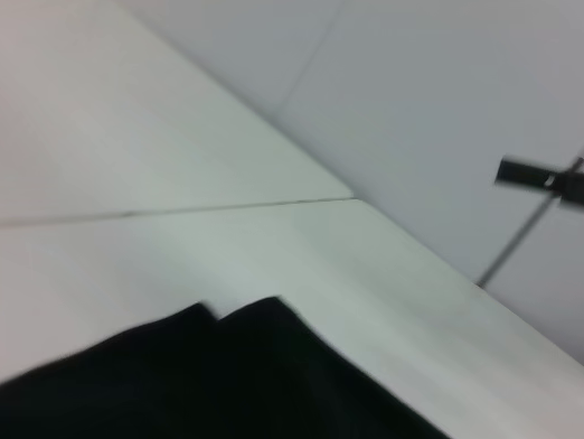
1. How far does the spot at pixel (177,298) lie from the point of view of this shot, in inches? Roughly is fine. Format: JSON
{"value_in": 19}
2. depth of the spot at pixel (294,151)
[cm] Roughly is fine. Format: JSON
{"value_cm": 96}
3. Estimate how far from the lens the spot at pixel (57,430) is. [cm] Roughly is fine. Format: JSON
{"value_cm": 32}
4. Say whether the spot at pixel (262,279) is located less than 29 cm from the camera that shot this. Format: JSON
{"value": false}
